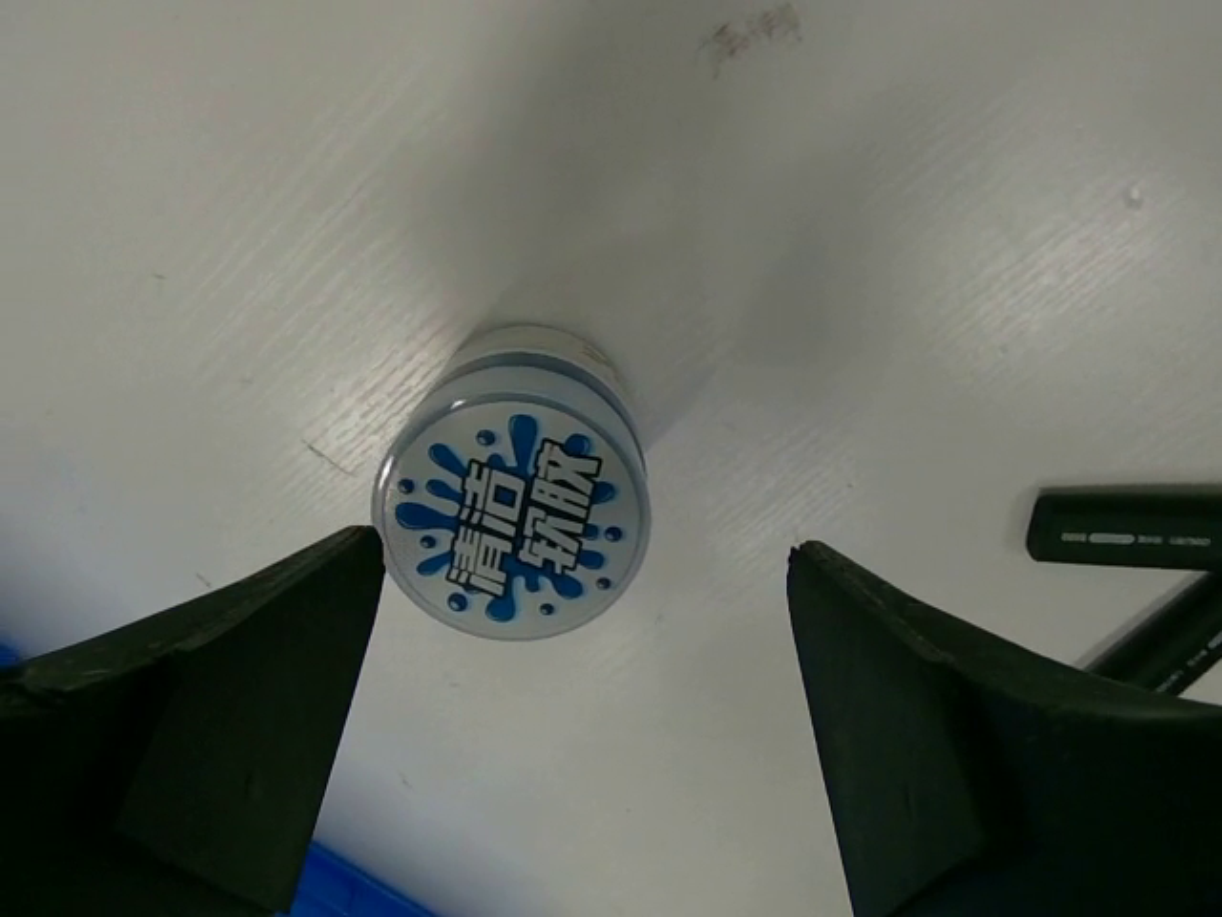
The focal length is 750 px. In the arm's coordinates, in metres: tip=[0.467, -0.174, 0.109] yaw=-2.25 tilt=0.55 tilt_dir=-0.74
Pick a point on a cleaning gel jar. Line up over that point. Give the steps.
Cleaning gel jar: at (512, 507)
Going straight down, the gripper lands at: (581, 506)
Error right in the picture ≈ -0.016 m
Error up in the picture ≈ 0.000 m
Picture right, in the arm's axes = (cos(yaw), sin(yaw)) = (cos(-2.25), sin(-2.25)) = (-0.628, -0.778)
Picture up, in the arm's axes = (-sin(yaw), cos(yaw)) = (0.778, -0.628)
Move = error right × picture right + error up × picture up = -0.016 × (-0.628, -0.778) + 0.000 × (0.778, -0.628) = (0.010, 0.012) m
New position = tip + move = (0.467, -0.174) + (0.010, 0.012) = (0.477, -0.162) m
Distance to move = √(0.010² + 0.012²) = 0.016 m
Lined up before the move (within 0.02 m)? 0.016 < 0.02, so yes
